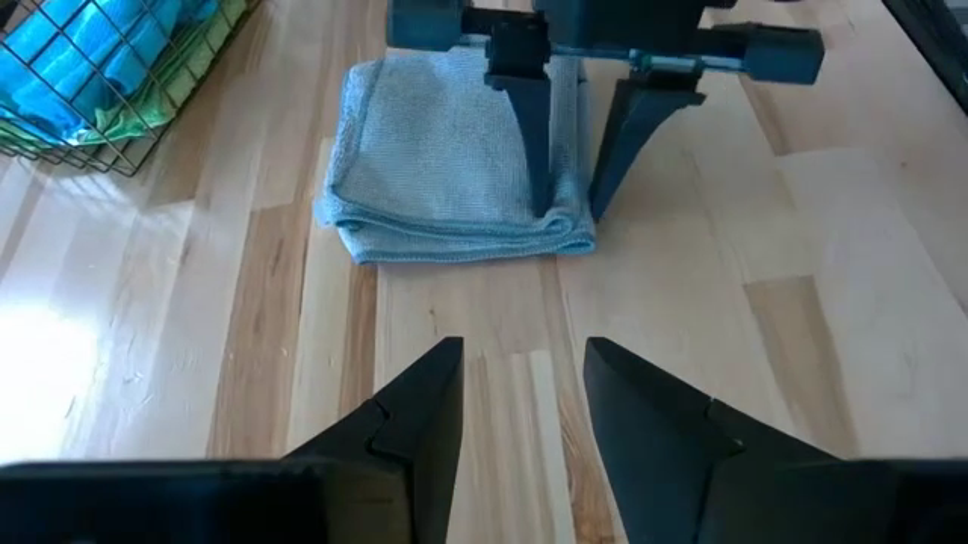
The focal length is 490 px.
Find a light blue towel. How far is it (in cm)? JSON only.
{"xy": [425, 201], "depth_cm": 27.5}
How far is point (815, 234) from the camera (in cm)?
23.4
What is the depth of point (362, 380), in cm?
24.3
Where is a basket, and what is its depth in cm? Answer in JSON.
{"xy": [109, 61], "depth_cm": 30.8}
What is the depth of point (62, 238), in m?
0.331
